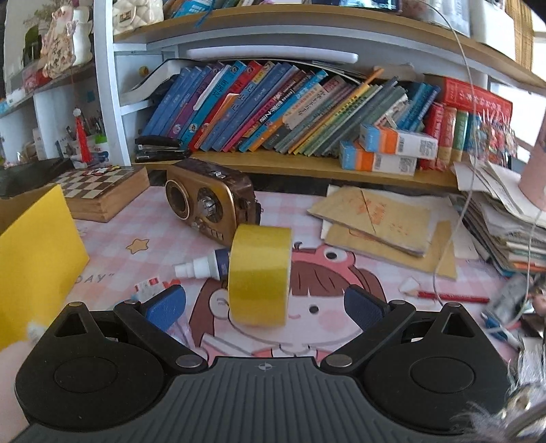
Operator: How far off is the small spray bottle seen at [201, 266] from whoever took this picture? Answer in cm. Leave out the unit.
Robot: 25.9
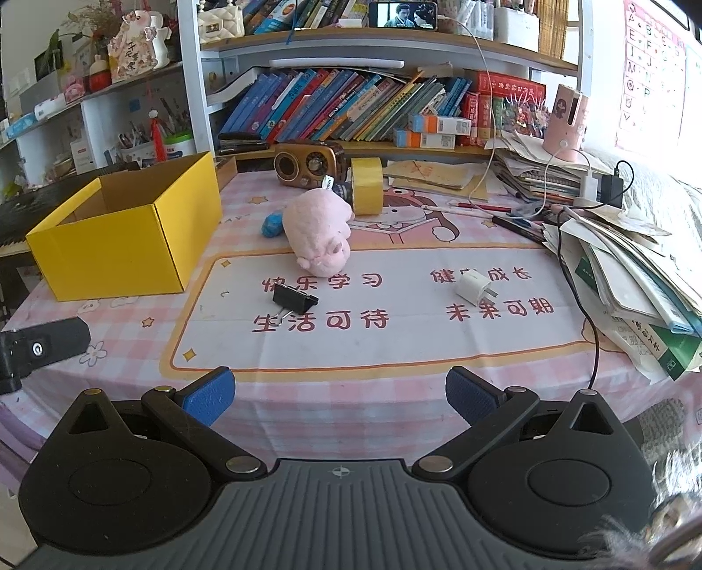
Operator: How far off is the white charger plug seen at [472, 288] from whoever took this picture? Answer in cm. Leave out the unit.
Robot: 33.0
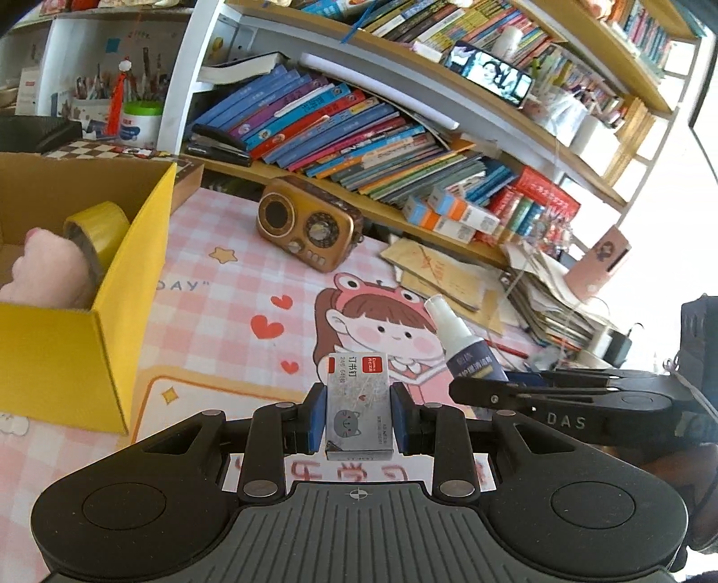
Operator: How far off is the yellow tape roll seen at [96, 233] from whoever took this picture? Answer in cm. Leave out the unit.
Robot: 20.6
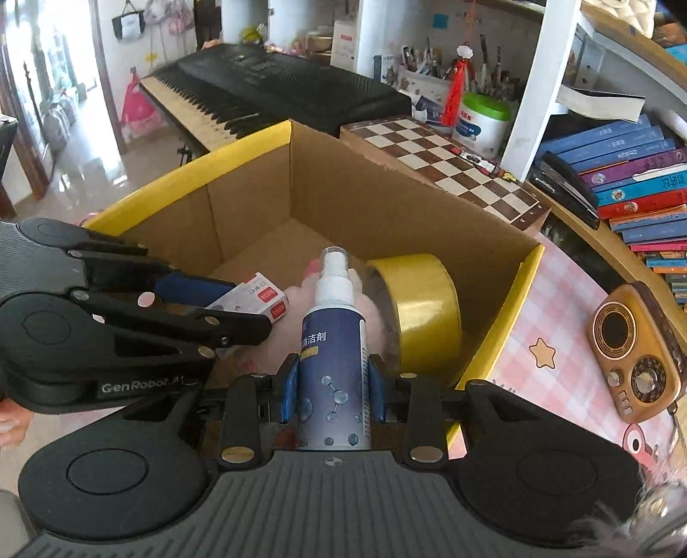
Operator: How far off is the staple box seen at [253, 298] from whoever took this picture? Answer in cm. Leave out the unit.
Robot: 18.9
